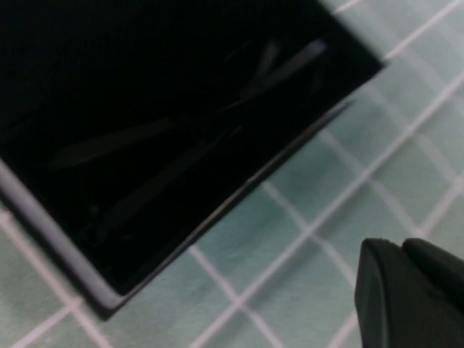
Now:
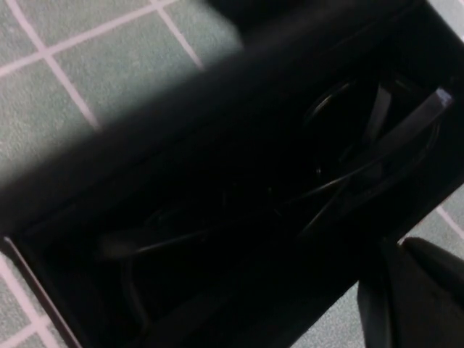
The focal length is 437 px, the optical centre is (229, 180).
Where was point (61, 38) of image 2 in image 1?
out of view
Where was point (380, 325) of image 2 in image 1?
on the gripper
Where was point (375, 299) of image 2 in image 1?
on the gripper
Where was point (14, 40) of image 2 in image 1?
out of view
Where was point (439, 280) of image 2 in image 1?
on the gripper
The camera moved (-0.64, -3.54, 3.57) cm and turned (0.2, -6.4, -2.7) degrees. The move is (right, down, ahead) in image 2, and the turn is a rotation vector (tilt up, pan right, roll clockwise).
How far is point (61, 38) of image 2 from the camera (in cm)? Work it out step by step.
In image 1: out of view, so can't triangulate
Depth by eye ≈ 15.8 cm
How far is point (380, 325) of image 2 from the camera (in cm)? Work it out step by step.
In image 1: it moves with the camera, so can't triangulate
Depth by eye ≈ 7.1 cm
